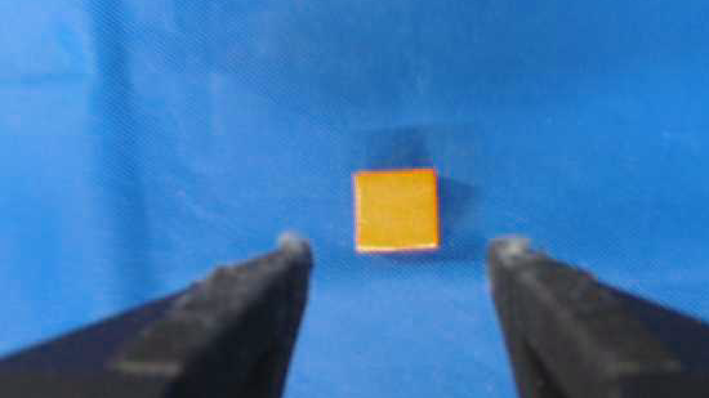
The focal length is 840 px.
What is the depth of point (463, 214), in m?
0.285
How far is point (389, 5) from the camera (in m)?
0.289
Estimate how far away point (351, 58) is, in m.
0.288
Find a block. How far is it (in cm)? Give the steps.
Pixel: (396, 201)
Endpoints: (354, 212), (437, 209)
Apparent size = sqrt((437 - 354)^2 + (212 - 209)^2) = 83 px
Physical size: about 2.6 cm
Depth = focal length * physical size / apparent size = 840 * 2.6 / 83 = 26.3 cm
